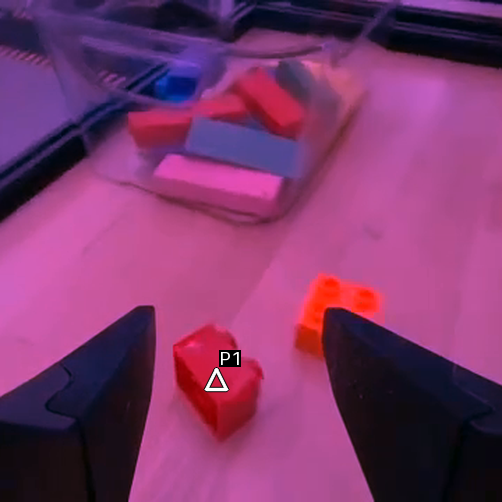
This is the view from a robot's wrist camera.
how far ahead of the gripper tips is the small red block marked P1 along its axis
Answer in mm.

Around 45 mm to go.

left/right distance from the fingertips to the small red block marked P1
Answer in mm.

4 mm left.

